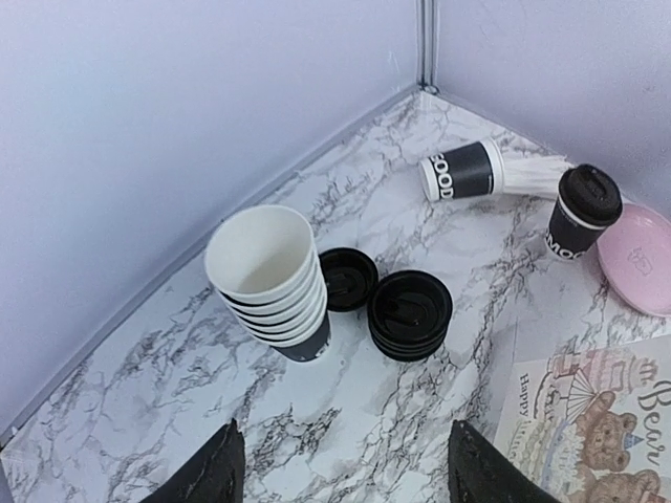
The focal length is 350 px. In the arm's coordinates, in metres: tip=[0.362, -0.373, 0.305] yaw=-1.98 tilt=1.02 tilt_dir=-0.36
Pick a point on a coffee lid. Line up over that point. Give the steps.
Coffee lid: at (588, 191)
Going straight down, the gripper lands at: (374, 459)
Error right in the image ≈ 0.274 m
Error up in the image ≈ 0.243 m
Image right, in the arm's axes = (cos(yaw), sin(yaw)) = (cos(-1.98), sin(-1.98)) = (-0.398, -0.917)
Image up, in the arm's axes = (-sin(yaw), cos(yaw)) = (0.917, -0.398)
Move = error right × image right + error up × image up = 0.274 × (-0.398, -0.917) + 0.243 × (0.917, -0.398) = (0.114, -0.348) m
Target = tip + move = (0.362, -0.373) + (0.114, -0.348) = (0.476, -0.721) m
Distance to move = √(0.114² + (-0.348)²) = 0.366 m
Lined up before the move (within 0.02 m)? 0.366 ≥ 0.02, so no
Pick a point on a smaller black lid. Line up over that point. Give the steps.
Smaller black lid: at (348, 269)
Going straight down, the gripper lands at: (374, 459)
Error right in the image ≈ -0.022 m
Error up in the image ≈ 0.238 m
Image right, in the arm's axes = (cos(yaw), sin(yaw)) = (cos(-1.98), sin(-1.98)) = (-0.398, -0.917)
Image up, in the arm's axes = (-sin(yaw), cos(yaw)) = (0.917, -0.398)
Move = error right × image right + error up × image up = -0.022 × (-0.398, -0.917) + 0.238 × (0.917, -0.398) = (0.227, -0.075) m
Target = tip + move = (0.362, -0.373) + (0.227, -0.075) = (0.589, -0.448) m
Distance to move = √(0.227² + (-0.075)²) = 0.239 m
Lined up before the move (within 0.02 m)? 0.239 ≥ 0.02, so no
